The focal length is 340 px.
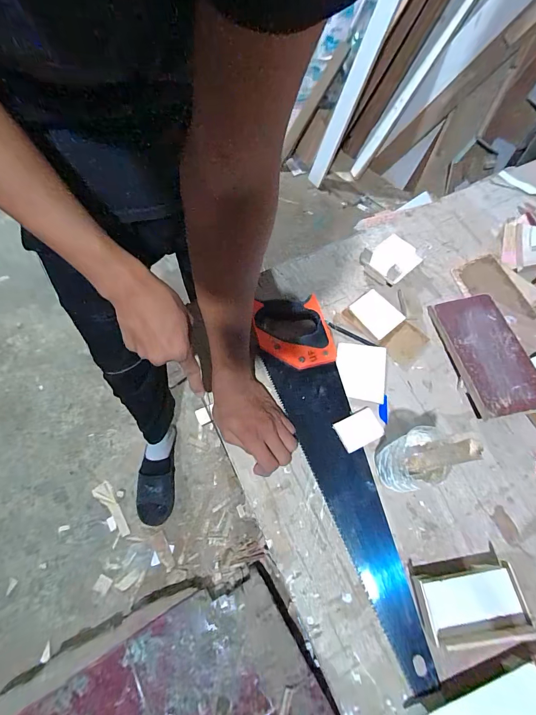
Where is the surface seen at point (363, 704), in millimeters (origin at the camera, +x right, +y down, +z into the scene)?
(101, 368, 361)

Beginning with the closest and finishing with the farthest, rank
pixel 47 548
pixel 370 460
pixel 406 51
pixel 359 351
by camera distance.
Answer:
pixel 370 460 < pixel 359 351 < pixel 47 548 < pixel 406 51

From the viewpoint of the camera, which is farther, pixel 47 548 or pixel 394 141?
pixel 394 141

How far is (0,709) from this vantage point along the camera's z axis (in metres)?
0.79

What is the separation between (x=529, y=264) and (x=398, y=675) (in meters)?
0.62

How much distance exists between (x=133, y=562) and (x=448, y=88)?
206.9 centimetres

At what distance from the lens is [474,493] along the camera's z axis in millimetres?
450

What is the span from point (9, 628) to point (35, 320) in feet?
3.29

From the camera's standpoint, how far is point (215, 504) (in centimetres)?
107.6

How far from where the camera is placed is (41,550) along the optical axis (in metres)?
1.00

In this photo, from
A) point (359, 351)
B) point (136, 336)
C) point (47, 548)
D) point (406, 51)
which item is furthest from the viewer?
point (406, 51)

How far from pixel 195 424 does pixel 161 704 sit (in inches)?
27.32

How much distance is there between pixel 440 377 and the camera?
1.713ft

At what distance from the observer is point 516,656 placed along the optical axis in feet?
1.21

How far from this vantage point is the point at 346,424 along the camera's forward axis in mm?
474

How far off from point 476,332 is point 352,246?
0.26 meters

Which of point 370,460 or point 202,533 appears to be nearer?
point 370,460

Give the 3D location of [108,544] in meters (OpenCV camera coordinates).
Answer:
(-0.477, 0.559, 1.020)

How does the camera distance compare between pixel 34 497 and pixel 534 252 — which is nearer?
pixel 534 252

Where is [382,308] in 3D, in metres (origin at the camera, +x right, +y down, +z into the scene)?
(0.190, -0.082, 0.566)

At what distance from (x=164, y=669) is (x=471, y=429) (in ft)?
2.95

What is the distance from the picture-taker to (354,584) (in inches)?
16.05

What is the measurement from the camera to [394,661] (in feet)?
1.23
